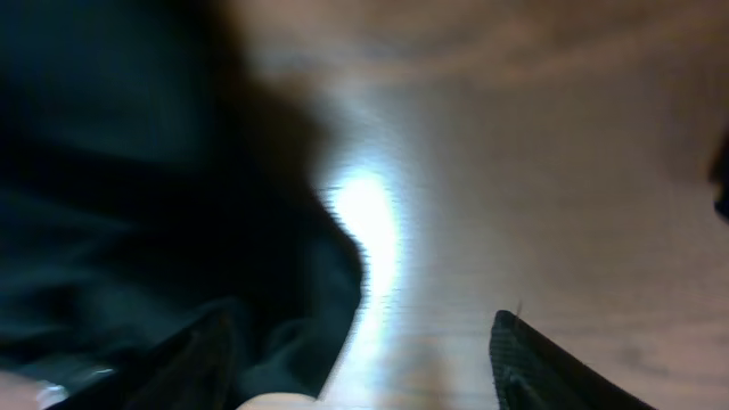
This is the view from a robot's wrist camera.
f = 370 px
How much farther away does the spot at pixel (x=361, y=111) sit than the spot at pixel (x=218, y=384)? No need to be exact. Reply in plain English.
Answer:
The spot at pixel (x=361, y=111) is more remote from the camera than the spot at pixel (x=218, y=384) by 8 cm.
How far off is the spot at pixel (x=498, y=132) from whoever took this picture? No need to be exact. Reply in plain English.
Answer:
The distance from the camera to the spot at pixel (x=498, y=132) is 17 cm.
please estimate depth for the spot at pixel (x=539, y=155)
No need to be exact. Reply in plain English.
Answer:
The camera is separated from the spot at pixel (x=539, y=155) by 18 cm.
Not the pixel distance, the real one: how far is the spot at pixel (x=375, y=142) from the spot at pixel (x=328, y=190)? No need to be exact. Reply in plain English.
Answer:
The distance separating the spot at pixel (x=375, y=142) and the spot at pixel (x=328, y=190) is roughly 4 cm.
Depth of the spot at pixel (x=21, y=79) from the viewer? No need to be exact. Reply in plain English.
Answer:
From where the picture was taken, the spot at pixel (x=21, y=79) is about 16 cm away.
